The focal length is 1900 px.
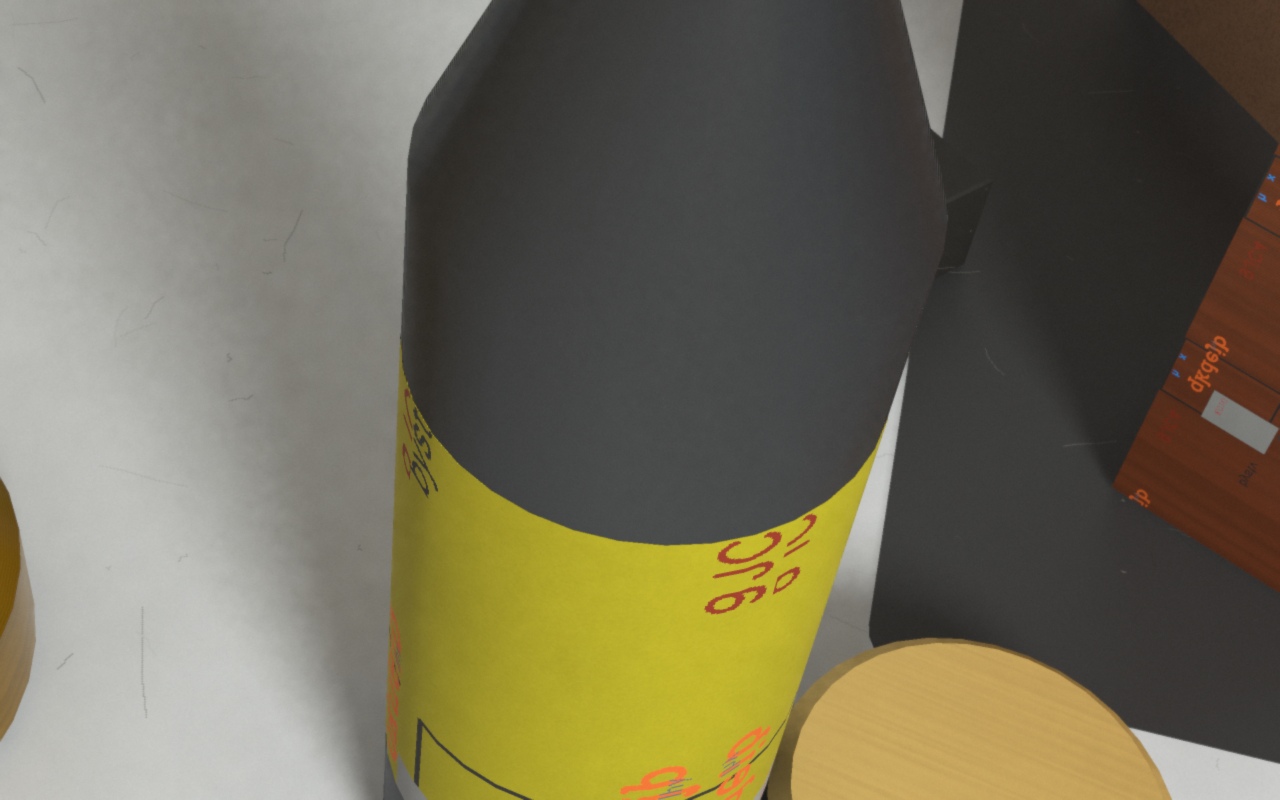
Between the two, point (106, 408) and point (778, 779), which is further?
point (106, 408)

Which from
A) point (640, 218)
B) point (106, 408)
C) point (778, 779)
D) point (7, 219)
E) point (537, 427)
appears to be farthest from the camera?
point (7, 219)

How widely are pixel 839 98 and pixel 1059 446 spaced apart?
0.280 metres

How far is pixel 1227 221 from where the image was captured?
56.1 centimetres

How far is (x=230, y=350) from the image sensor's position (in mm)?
481

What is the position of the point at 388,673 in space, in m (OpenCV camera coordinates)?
(-0.047, 0.051, 0.352)

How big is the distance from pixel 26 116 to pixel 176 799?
222mm

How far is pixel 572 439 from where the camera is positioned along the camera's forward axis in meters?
0.254

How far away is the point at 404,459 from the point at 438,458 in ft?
0.060

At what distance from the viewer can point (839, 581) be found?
45.6 cm

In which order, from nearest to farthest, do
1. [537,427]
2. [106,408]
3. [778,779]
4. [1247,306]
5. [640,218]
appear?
[640,218], [537,427], [778,779], [1247,306], [106,408]

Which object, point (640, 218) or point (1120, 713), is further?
point (1120, 713)

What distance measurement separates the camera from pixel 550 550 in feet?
0.894

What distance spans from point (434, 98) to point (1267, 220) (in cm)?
22.3

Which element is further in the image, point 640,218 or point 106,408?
point 106,408

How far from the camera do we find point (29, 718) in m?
0.406

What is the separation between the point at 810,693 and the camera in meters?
0.395

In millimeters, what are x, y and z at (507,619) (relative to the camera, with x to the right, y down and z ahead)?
(-20, 33, 289)

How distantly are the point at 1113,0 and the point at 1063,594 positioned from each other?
0.825 ft

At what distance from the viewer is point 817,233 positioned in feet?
0.777

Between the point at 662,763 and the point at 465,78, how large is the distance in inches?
4.89

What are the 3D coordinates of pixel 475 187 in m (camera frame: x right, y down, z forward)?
(-0.021, -0.027, 0.244)

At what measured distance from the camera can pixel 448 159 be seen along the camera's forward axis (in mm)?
249
